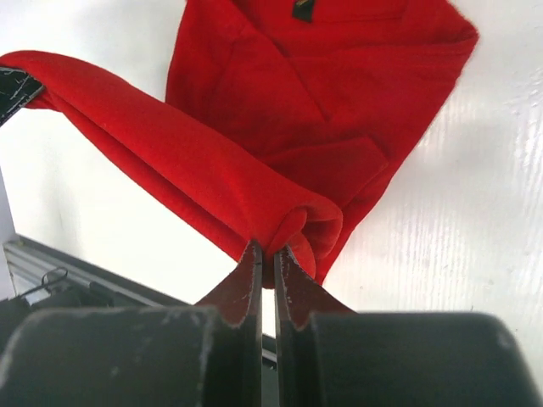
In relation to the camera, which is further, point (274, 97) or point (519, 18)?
point (274, 97)

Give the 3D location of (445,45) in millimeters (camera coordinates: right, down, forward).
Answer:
(109, -102, 206)

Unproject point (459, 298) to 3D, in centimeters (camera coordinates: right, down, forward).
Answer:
(14.0, 6.9, 24.6)

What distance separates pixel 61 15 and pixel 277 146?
0.36 meters

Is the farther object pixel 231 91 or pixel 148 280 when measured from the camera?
pixel 148 280

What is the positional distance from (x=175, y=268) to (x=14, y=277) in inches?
21.03

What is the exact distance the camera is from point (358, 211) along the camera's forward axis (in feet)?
0.84

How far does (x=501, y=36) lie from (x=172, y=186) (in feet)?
0.68

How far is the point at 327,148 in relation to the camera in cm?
25.8

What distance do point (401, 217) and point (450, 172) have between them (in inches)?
1.91

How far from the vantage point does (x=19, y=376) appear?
3.0 cm

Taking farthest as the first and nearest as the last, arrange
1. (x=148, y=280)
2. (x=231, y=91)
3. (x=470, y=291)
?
(x=148, y=280) > (x=231, y=91) > (x=470, y=291)

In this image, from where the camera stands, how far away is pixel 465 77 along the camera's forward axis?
0.20 m

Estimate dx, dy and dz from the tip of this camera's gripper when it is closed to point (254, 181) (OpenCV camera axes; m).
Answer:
(-0.007, -0.029, 0.001)

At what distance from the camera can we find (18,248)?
66.8cm

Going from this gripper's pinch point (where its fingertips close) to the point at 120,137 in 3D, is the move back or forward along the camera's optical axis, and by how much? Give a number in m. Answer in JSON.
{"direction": "forward", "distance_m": 0.032}

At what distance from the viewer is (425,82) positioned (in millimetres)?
217

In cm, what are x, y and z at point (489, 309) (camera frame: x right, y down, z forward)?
(15.8, 7.5, 23.6)

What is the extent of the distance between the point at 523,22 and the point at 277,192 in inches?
6.80

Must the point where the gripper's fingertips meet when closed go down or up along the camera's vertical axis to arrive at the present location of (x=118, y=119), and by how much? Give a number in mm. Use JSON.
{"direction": "up", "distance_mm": 65}

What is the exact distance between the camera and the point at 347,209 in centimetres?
25.9

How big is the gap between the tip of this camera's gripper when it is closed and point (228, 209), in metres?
0.03

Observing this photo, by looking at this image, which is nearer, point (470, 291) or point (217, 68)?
point (470, 291)

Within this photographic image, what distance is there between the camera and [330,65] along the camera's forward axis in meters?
0.25

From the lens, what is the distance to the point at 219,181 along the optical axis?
0.16 meters

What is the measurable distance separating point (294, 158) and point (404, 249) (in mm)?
112

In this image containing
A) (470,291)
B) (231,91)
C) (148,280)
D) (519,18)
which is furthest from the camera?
(148,280)
